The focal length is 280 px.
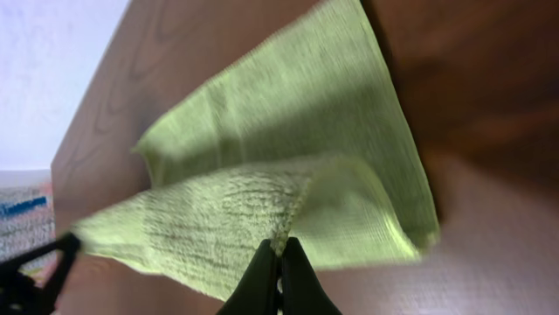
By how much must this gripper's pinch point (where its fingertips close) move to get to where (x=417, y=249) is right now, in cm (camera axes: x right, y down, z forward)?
(6.7, 1.0, 4.0)

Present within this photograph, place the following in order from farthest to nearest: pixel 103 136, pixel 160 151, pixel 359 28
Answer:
1. pixel 103 136
2. pixel 160 151
3. pixel 359 28

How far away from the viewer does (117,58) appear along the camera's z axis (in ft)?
1.422

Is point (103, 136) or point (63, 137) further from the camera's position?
point (63, 137)

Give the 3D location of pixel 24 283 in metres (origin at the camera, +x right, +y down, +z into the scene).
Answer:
(-0.227, 0.114, 0.252)

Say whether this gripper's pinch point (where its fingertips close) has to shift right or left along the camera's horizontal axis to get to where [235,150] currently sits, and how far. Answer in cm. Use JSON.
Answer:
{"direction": "left", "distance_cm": 3.3}

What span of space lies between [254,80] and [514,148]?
0.156 metres

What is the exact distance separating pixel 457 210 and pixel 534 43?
72 millimetres

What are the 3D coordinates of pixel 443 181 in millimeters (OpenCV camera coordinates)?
(77, 12, 130)

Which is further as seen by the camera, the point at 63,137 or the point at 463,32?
the point at 63,137

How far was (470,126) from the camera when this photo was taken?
0.123m

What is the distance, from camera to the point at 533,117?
109mm

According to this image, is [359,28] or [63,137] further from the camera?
[63,137]

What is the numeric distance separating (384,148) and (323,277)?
0.293ft

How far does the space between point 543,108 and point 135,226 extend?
0.770 feet

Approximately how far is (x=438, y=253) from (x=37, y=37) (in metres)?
0.604

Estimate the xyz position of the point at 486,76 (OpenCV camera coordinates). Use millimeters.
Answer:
(89, -34, 118)

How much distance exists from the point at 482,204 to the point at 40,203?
54.51 inches

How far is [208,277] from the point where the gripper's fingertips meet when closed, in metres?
0.066

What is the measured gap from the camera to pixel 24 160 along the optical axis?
0.933m

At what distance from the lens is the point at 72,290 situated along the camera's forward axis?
663 mm

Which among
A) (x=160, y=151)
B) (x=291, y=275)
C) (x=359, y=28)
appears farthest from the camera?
(x=160, y=151)

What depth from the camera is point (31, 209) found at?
41.36 inches

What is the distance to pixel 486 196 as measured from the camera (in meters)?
0.119

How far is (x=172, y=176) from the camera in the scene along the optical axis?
0.975 feet

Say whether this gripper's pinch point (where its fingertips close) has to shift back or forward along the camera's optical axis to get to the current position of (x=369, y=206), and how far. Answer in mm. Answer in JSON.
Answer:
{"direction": "forward", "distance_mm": 41}

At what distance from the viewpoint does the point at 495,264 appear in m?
0.117
